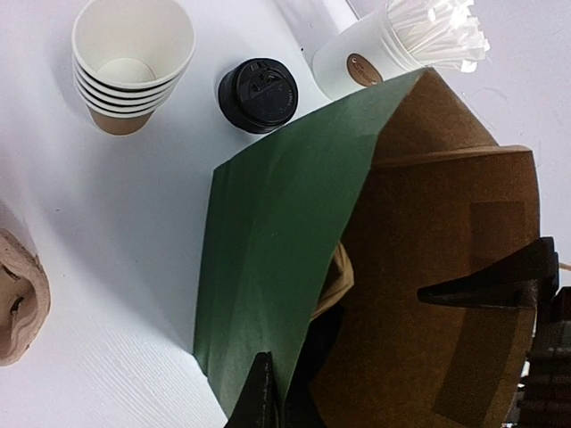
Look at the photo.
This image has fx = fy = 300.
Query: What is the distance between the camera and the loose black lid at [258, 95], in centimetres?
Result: Depth: 32.5 cm.
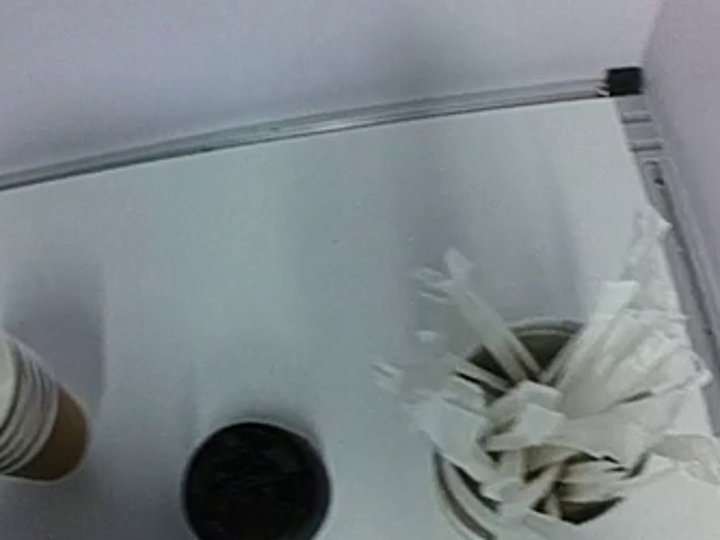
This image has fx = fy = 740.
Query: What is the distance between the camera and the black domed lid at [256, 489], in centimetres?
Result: Depth: 44.0 cm.
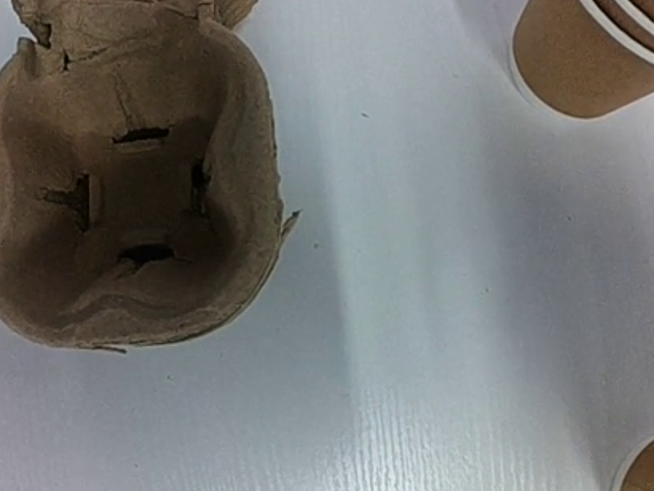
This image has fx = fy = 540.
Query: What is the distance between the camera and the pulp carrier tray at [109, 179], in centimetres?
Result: Depth: 19.7 cm.
